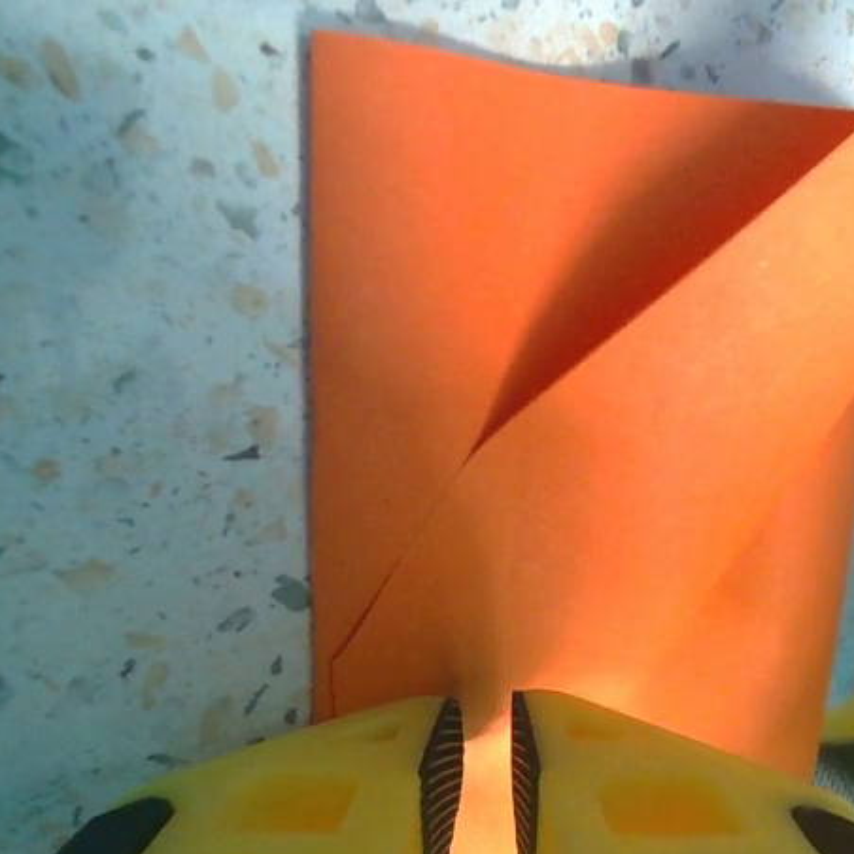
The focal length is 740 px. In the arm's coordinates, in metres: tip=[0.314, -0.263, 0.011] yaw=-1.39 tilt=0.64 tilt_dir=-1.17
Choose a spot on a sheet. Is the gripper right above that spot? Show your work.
Sheet: at (658, 435)
Going straight down, the gripper lands at: (478, 722)
Offset right in the image ≈ 0.025 m
Offset up in the image ≈ 0.035 m
Image right, in the arm's axes = (cos(yaw), sin(yaw)) = (cos(-1.39), sin(-1.39)) = (0.180, -0.984)
Image up, in the arm's axes = (-sin(yaw), cos(yaw)) = (0.984, 0.180)
Move = offset right × image right + offset up × image up = 0.025 × (0.180, -0.984) + 0.035 × (0.984, 0.180) = (0.039, -0.018) m
New position = tip + move = (0.314, -0.263) + (0.039, -0.018) = (0.353, -0.281) m
Length of the move = √(0.039² + (-0.018)²) = 0.043 m
Lined up (within 0.02 m)? 0.043 ≥ 0.02, so no
